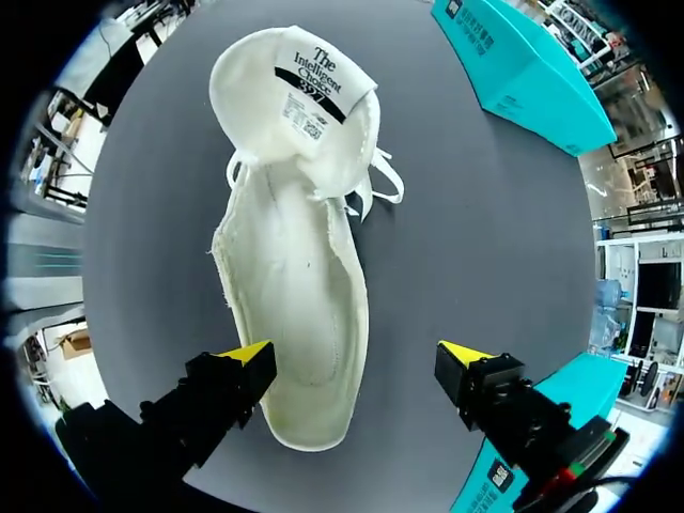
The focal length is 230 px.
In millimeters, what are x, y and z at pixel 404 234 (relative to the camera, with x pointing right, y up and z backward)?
(46, 28, -213)

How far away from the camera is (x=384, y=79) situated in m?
0.216

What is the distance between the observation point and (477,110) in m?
0.233

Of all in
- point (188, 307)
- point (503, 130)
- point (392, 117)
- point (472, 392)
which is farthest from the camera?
point (503, 130)

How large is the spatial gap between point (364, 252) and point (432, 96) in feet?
0.753

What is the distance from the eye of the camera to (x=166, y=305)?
178 mm

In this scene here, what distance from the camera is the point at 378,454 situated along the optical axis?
0.675 feet

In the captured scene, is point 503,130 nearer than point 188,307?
No

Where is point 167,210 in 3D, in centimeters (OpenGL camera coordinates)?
(-21.3, 6.0, -18.0)

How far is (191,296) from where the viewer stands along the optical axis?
7.23 inches

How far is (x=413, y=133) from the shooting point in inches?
8.57

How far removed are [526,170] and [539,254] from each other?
0.126 m

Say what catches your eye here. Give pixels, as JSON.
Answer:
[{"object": "teal box", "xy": [524, 64]}]

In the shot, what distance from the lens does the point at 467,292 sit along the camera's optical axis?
0.221 meters

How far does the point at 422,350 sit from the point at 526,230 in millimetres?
209

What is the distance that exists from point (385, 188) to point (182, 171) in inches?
9.10

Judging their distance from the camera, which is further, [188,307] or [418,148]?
[418,148]

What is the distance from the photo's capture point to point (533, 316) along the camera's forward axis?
0.777 ft
